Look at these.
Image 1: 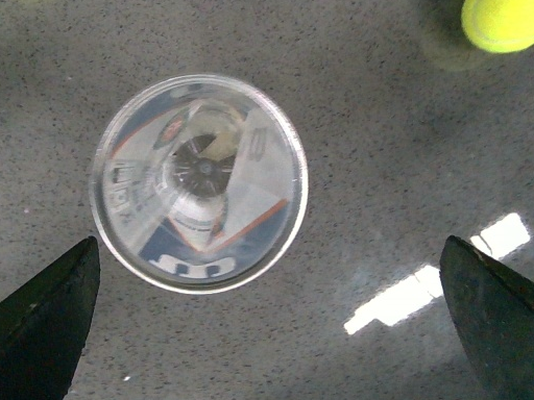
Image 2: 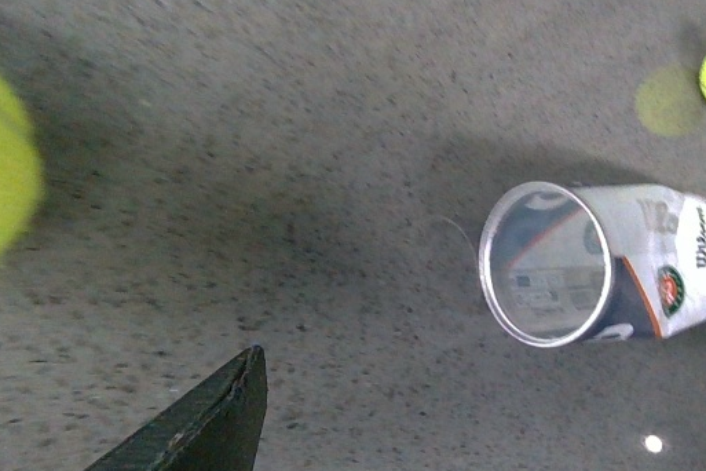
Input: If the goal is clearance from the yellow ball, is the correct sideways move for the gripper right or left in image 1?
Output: left
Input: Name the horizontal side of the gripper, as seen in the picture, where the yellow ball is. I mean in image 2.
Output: left
